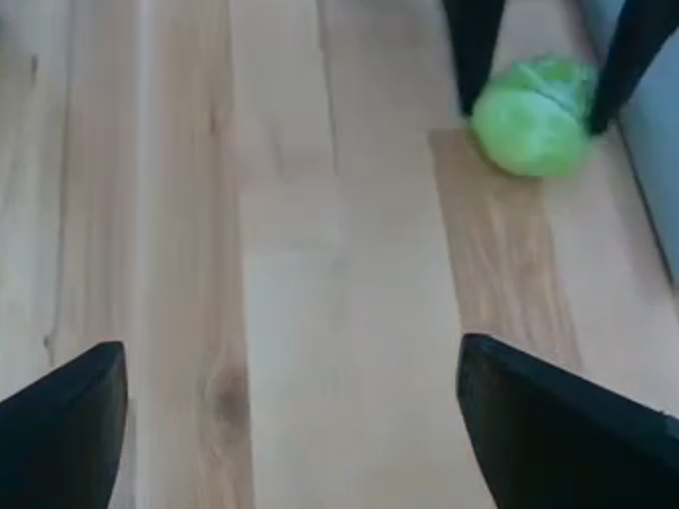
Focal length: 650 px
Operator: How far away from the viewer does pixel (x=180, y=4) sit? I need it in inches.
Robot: Its depth is about 12.4 inches.
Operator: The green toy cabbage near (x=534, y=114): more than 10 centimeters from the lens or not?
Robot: yes
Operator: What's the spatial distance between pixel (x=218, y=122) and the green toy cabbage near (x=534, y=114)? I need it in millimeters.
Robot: Around 134 millimeters, point to point.
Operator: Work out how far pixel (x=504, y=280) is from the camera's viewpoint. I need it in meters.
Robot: That's 0.286 meters.
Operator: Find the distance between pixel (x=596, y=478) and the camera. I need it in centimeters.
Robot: Roughly 7.7 centimeters from the viewpoint.
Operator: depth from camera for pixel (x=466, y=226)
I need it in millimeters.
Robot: 293 millimeters, roughly.
